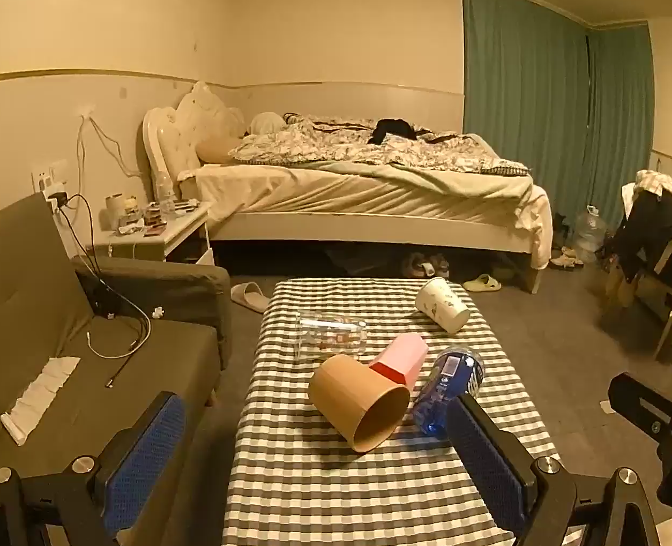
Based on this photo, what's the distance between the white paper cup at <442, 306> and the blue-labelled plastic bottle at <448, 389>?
20.9 centimeters.
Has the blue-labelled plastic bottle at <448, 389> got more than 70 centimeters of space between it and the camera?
No.
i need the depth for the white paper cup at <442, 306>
52.5 centimeters.
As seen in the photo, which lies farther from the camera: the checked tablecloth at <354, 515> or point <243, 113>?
Point <243, 113>.
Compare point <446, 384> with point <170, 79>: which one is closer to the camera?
Point <446, 384>.
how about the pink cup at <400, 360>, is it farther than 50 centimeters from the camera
No.
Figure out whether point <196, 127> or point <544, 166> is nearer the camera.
Point <196, 127>.
